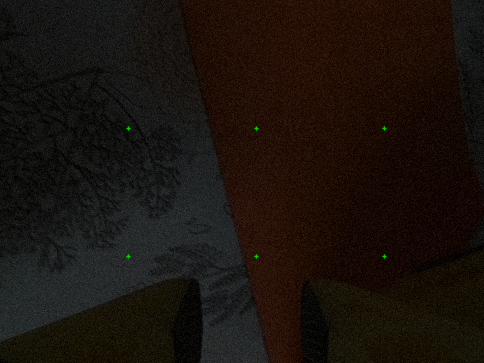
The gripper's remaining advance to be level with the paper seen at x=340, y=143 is 6.3 cm.
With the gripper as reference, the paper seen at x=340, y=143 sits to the right.
